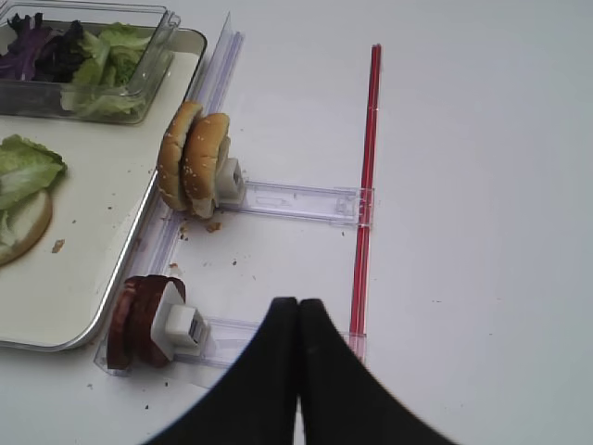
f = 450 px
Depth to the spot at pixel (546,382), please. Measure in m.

Close to 0.309m.

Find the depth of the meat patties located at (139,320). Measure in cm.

That's 27.9cm.

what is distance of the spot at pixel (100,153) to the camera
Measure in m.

Looks like 0.431m.

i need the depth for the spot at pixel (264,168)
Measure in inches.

It's about 16.5in away.

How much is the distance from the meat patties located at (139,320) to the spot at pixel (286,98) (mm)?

279mm or so.

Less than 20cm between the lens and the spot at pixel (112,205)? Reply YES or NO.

NO

